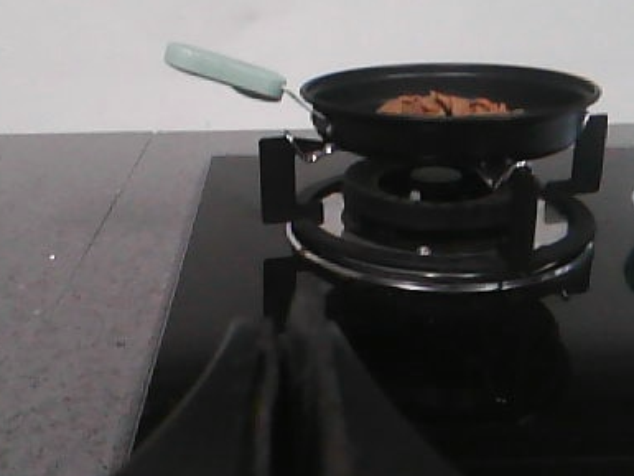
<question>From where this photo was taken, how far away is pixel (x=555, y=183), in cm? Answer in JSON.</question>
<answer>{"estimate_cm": 52.2}</answer>
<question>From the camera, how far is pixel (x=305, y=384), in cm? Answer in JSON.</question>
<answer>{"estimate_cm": 10.6}</answer>
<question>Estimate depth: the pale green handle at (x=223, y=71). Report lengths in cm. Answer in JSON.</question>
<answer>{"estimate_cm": 40.3}</answer>
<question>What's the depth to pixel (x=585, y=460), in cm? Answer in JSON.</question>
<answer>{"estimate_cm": 29.0}</answer>
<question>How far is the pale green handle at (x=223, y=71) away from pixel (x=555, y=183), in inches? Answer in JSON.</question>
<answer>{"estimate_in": 9.4}</answer>
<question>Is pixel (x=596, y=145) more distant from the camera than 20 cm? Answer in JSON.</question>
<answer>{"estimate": true}</answer>
